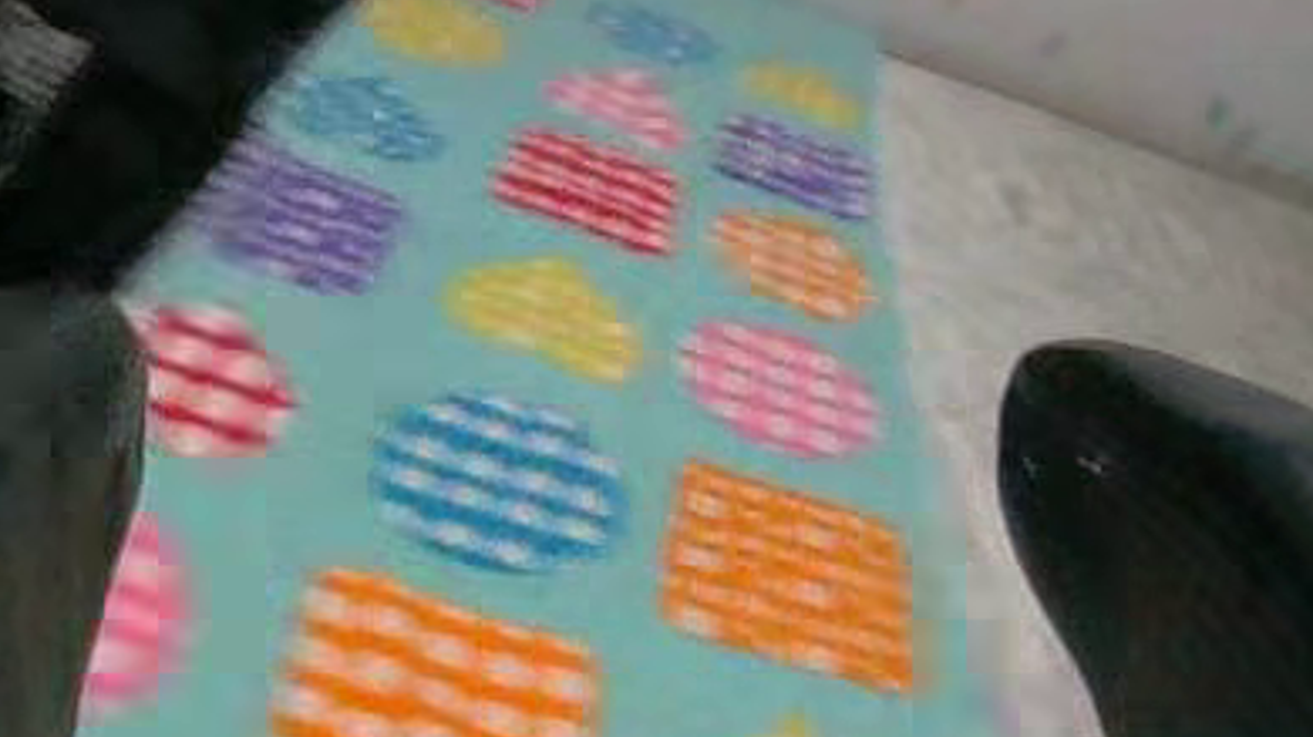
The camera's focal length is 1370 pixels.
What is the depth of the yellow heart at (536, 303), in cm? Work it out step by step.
Physical size ~ 11.6 cm
Endpoints: (466, 274), (637, 345)
Size in the image = sqrt((637 - 466)**2 + (345 - 274)**2) = 185 px
Depth = focal length * physical size / size in the image = 1370 * 11.6 / 185 = 85.9 cm
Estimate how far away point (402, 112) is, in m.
1.010
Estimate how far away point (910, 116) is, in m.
1.329
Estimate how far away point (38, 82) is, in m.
1.198
